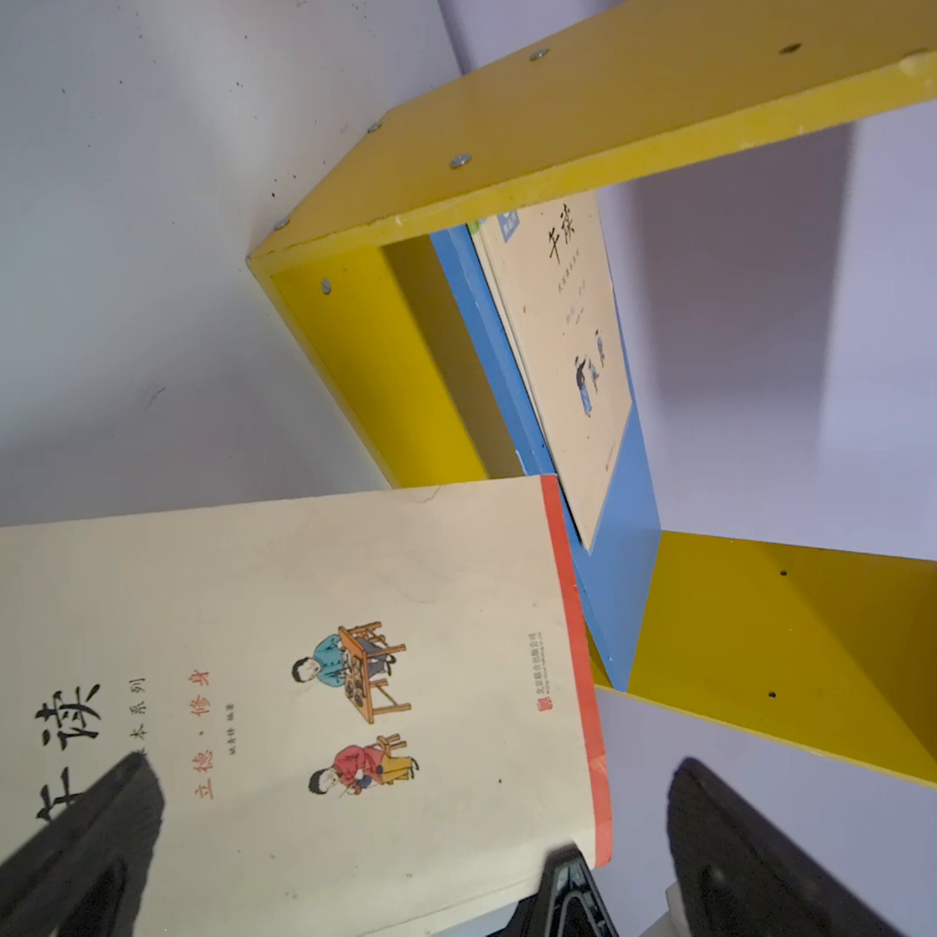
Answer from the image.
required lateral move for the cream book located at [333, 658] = Left.
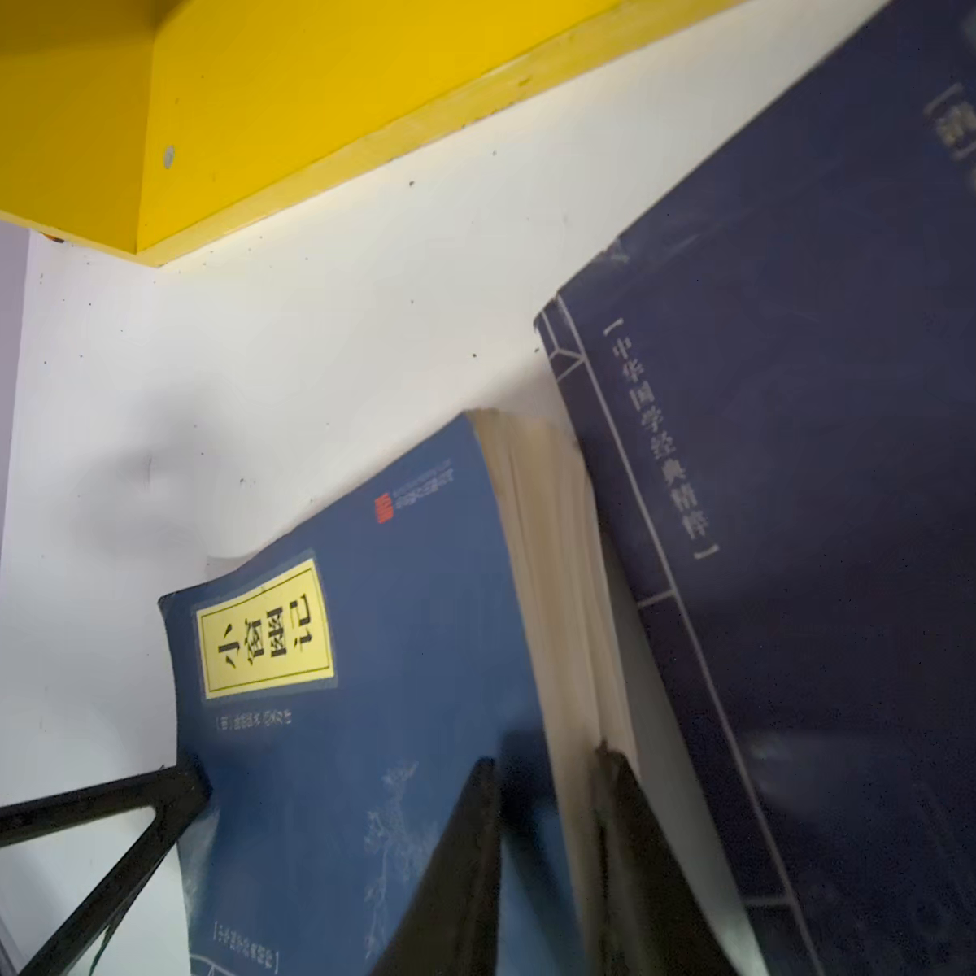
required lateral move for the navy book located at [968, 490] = Right.
